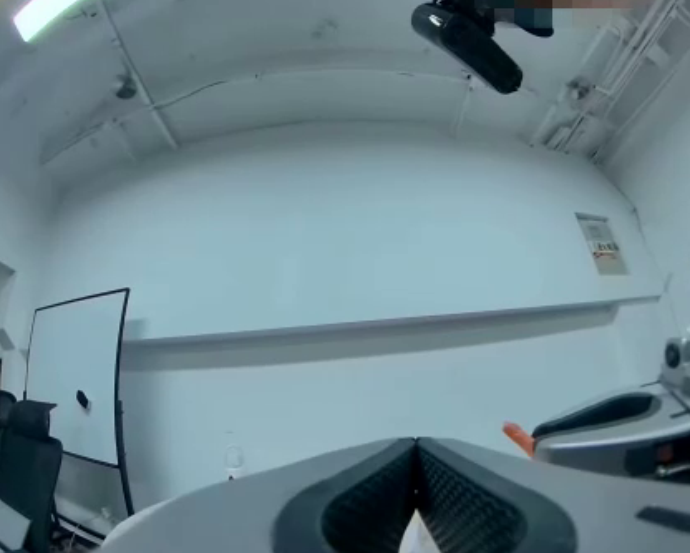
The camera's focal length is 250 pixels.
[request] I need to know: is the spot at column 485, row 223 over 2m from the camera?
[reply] No.
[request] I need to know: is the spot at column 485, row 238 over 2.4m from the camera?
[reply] No.
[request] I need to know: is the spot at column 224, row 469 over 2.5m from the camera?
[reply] No.
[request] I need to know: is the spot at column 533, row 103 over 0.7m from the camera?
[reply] Yes.
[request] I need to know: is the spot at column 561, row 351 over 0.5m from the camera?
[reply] Yes.
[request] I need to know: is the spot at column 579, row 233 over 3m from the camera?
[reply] No.
